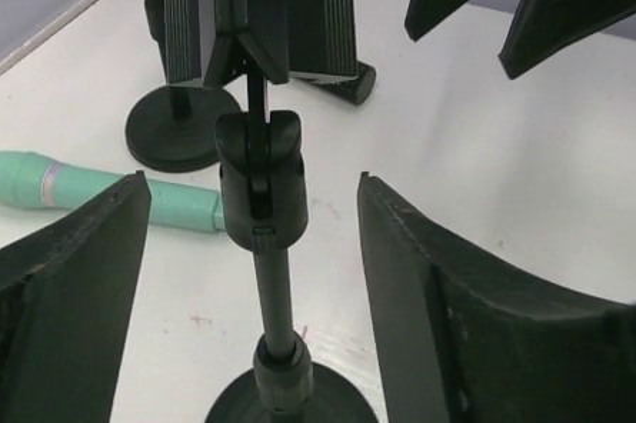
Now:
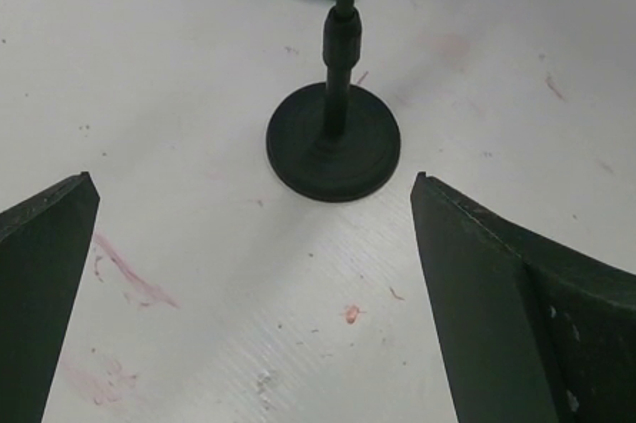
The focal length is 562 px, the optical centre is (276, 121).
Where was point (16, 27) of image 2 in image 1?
out of view
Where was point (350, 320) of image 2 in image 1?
out of view
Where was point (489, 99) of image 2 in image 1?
hidden
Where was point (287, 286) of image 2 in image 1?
out of view
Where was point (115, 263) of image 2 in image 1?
out of view
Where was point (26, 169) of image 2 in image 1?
out of view
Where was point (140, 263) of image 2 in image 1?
out of view
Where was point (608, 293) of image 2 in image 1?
on the gripper
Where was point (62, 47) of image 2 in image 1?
out of view
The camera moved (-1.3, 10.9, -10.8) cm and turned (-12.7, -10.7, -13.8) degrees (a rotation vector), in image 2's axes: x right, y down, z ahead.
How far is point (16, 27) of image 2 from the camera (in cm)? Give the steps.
Same point in image 1: out of view, so can't triangulate
Depth ≈ 55.2 cm
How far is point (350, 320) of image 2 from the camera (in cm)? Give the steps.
Same point in image 1: out of view, so can't triangulate
Depth ≈ 38.6 cm
